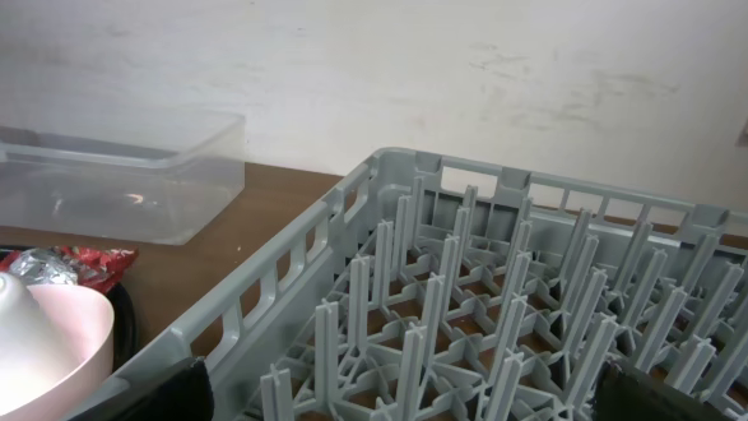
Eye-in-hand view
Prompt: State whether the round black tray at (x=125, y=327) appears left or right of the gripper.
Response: Left for the round black tray at (x=125, y=327).

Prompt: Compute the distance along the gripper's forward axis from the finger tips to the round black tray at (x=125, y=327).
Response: 7.0 inches along the approach axis.

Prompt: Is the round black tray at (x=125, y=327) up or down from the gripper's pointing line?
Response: It's down in the gripper's frame.

